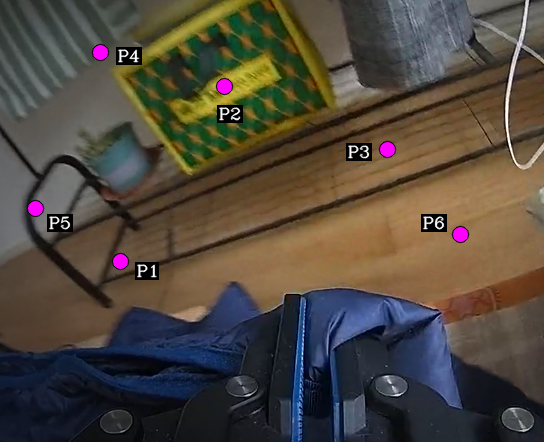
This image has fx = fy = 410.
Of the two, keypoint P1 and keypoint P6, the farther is keypoint P1.
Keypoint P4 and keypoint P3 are 67.0 centimetres apart.
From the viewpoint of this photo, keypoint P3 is 91.5 centimetres away.
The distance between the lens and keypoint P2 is 67.0 centimetres.
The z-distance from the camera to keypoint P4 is 70.6 centimetres.
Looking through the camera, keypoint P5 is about 157.0 centimetres away.
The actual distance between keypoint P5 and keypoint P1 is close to 72.1 centimetres.
